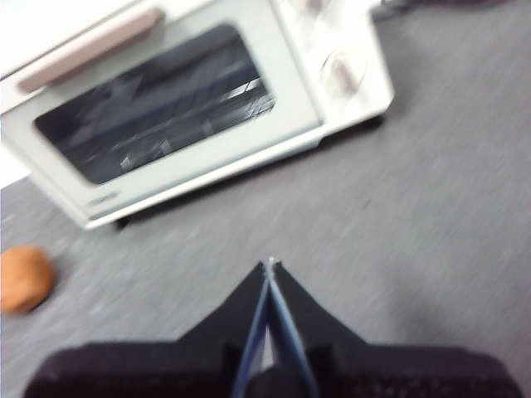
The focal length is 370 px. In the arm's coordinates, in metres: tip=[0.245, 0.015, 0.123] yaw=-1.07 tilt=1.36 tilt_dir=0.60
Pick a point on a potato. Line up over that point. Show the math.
Potato: at (25, 278)
Spot straight below the gripper: below the picture
Gap right in the picture: about -0.308 m
Gap up in the picture: about 0.173 m
Picture right, in the arm's axes = (cos(yaw), sin(yaw)) = (cos(-1.07), sin(-1.07)) = (0.480, -0.877)
Picture up, in the arm's axes = (-sin(yaw), cos(yaw)) = (0.877, 0.480)
Move = gap right * picture right + gap up * picture up = -0.308 * (0.480, -0.877) + 0.173 * (0.877, 0.480) = (0.004, 0.353) m
Target = tip + move = (0.245, 0.015) + (0.004, 0.353) = (0.249, 0.368) m
Distance to move = sqrt(0.004^2 + 0.353^2) = 0.353 m
Lined up already (within 0.02 m)? 0.353 >= 0.02, so no
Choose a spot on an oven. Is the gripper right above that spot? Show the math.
Oven: at (192, 109)
Spot straight below the gripper: below the picture
Gap right in the picture: about -0.083 m
Gap up in the picture: about 0.240 m
Picture right, in the arm's axes = (cos(yaw), sin(yaw)) = (cos(-1.07), sin(-1.07)) = (0.480, -0.877)
Picture up, in the arm's axes = (-sin(yaw), cos(yaw)) = (0.877, 0.480)
Move = gap right * picture right + gap up * picture up = -0.083 * (0.480, -0.877) + 0.240 * (0.877, 0.480) = (0.171, 0.188) m
Target = tip + move = (0.245, 0.015) + (0.171, 0.188) = (0.416, 0.203) m
Distance to move = sqrt(0.171^2 + 0.188^2) = 0.254 m
Lined up (within 0.02 m)? 0.254 >= 0.02, so no
